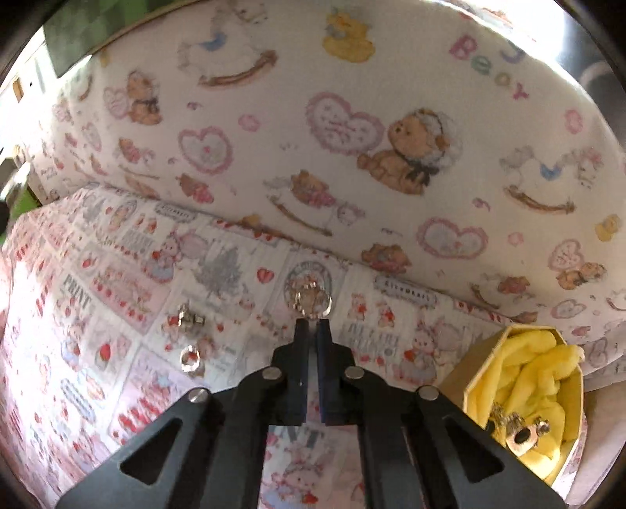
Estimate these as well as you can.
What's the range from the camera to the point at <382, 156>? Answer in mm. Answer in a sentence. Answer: The point at <382, 156> sits 80 millimetres from the camera.
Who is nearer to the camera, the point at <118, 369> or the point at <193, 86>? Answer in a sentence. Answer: In the depth comparison of the point at <118, 369> and the point at <193, 86>, the closer one is the point at <193, 86>.
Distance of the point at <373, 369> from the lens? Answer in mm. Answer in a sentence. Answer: The z-distance from the camera to the point at <373, 369> is 118 millimetres.
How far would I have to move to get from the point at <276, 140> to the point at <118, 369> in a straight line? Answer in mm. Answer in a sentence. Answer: The distance of the point at <276, 140> from the point at <118, 369> is about 159 millimetres.
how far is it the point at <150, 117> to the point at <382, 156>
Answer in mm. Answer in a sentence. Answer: Going straight from the point at <150, 117> to the point at <382, 156> covers 122 millimetres.
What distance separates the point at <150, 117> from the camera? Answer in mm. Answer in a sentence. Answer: The image puts the point at <150, 117> at a depth of 90 millimetres.
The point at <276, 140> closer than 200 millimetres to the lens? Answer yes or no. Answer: yes
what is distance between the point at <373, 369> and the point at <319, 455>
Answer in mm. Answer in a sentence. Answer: distance from the point at <373, 369> to the point at <319, 455> is roughly 56 millimetres
